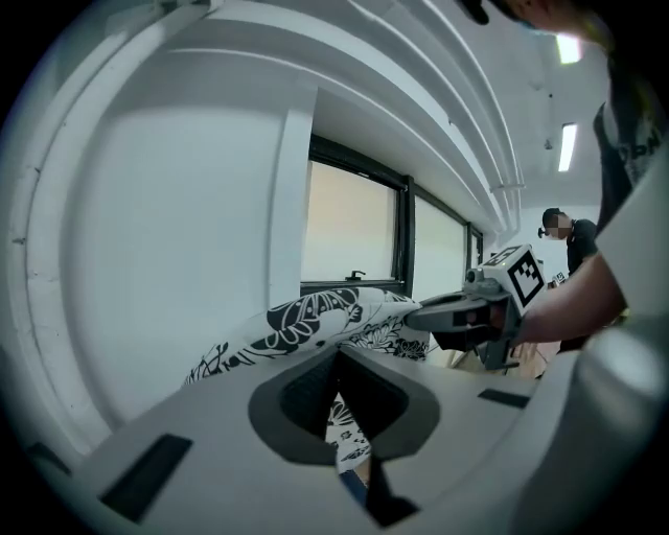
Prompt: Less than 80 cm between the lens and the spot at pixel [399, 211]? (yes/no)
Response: No.

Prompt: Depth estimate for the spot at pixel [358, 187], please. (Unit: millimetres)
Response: It's 980 mm away.

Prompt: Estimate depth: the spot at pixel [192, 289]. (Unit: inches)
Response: About 13.2 in.

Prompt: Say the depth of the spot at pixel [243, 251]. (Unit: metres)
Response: It's roughly 0.398 m from the lens.

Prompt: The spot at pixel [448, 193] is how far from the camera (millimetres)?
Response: It's about 1250 mm away.

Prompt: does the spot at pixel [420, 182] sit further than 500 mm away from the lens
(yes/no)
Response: Yes.

